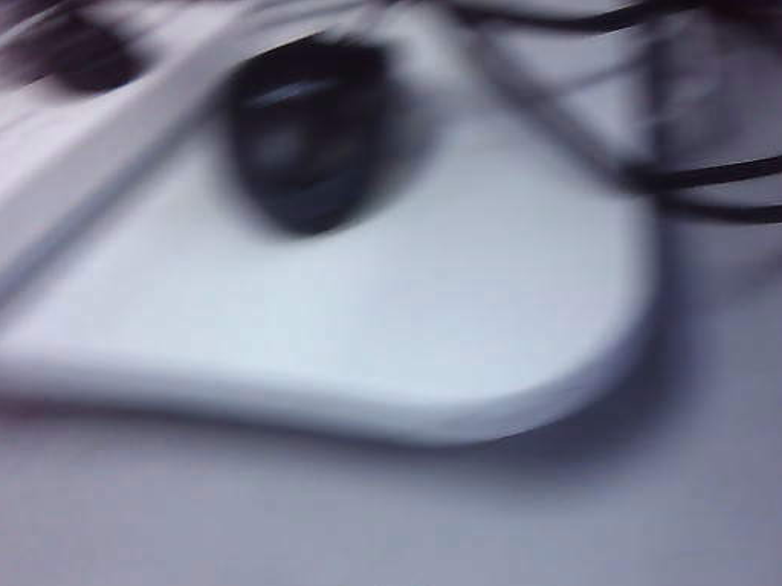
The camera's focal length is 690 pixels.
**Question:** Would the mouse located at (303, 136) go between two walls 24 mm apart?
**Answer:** no

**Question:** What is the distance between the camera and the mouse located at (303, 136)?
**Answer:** 0.215 m

